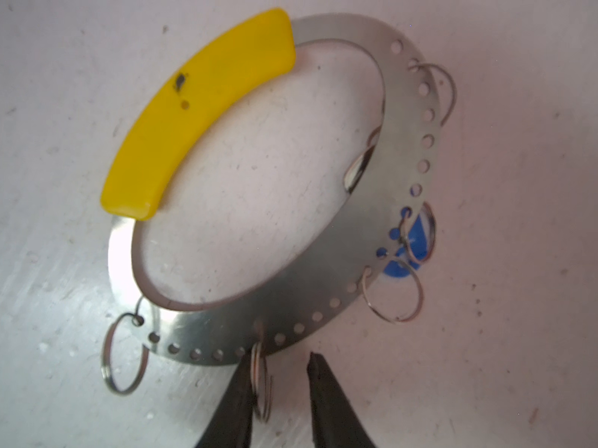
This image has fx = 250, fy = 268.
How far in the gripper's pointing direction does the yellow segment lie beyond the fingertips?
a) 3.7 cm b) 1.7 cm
a
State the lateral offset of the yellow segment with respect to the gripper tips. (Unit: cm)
left 0.7 cm
